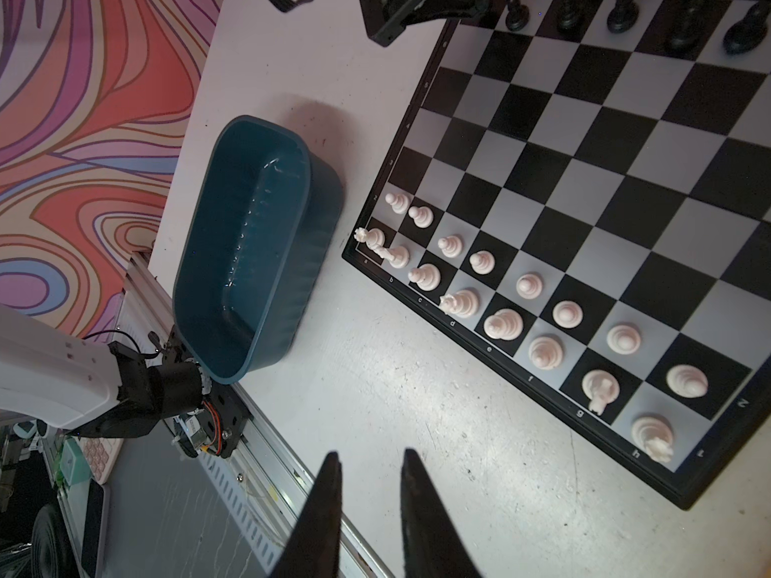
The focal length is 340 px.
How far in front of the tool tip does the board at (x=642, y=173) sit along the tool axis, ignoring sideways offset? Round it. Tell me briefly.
6 in forward.
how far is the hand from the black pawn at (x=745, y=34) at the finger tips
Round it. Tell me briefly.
Around 11 in to the black pawn at (x=745, y=34).
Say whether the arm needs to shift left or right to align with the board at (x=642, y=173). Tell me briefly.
My answer: right.
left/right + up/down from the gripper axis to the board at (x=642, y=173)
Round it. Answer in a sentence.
Shift 7 in right and 2 in up.
